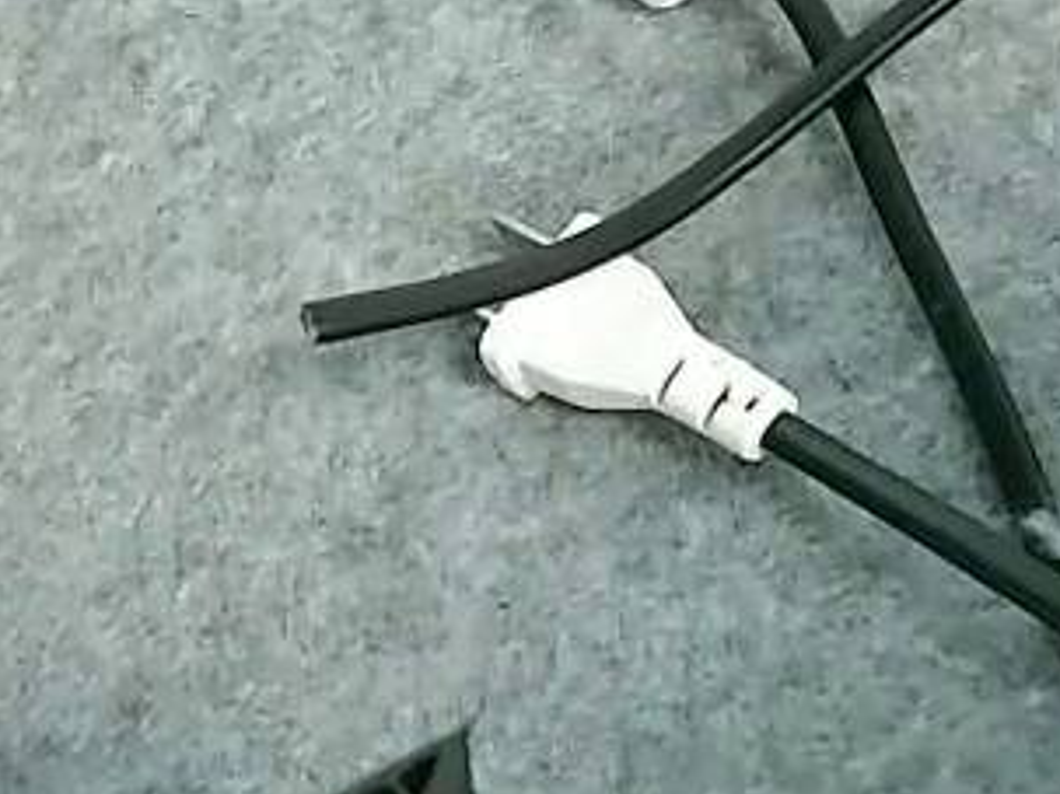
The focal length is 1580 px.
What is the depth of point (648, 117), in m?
0.219
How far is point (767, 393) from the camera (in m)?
0.186
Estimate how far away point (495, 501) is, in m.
0.202
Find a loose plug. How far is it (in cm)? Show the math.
Location: (620, 348)
Opposite edges: (500, 307), (777, 383)
Apparent size = √((777 - 500)² + (383 - 307)²) = 287 px
Physical size ≈ 3.7 cm
Depth = focal length · physical size / apparent size = 1580 · 3.7 / 287 = 20.4 cm
